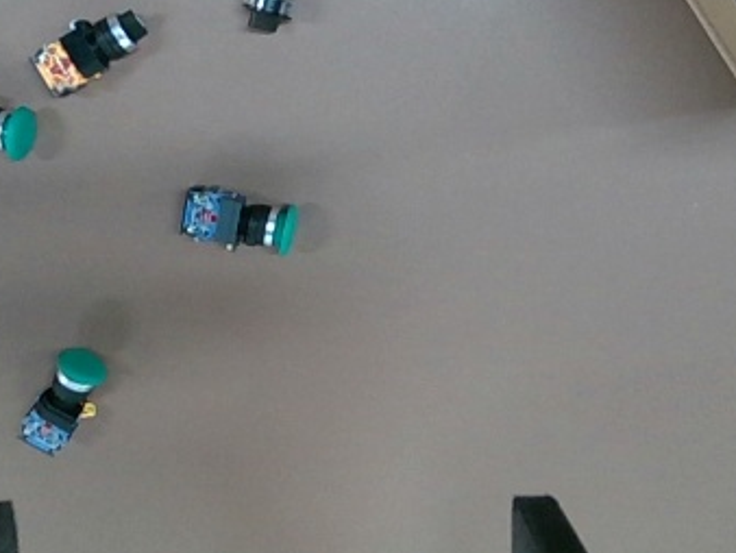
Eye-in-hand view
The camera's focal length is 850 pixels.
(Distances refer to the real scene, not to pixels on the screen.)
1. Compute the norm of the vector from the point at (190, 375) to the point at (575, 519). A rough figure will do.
As the crow flies, the point at (190, 375) to the point at (575, 519) is 32 cm.
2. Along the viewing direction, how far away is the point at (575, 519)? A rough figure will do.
Relative to the camera, the point at (575, 519) sits at a depth of 69 cm.
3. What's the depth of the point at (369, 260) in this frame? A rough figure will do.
The point at (369, 260) appears at a camera distance of 63 cm.
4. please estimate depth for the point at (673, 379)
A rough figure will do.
From the lens, the point at (673, 379) is about 66 cm away.
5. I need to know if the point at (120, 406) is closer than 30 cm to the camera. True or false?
False
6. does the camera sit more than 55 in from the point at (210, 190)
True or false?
False
